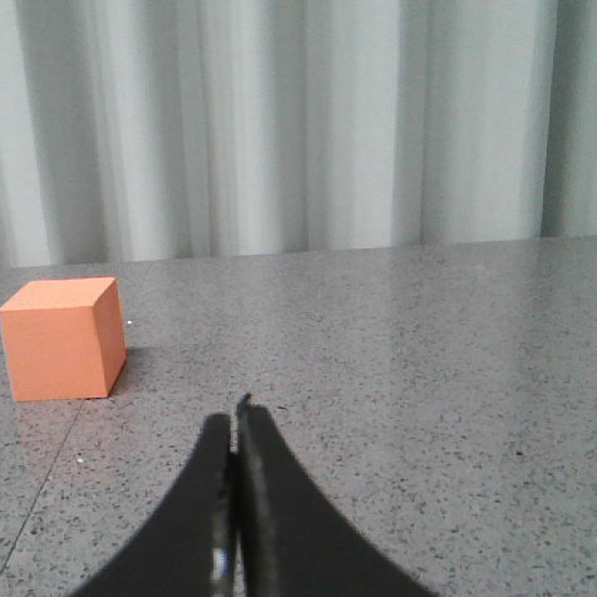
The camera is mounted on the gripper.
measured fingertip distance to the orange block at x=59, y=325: 285 millimeters.
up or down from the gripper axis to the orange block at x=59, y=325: Down.
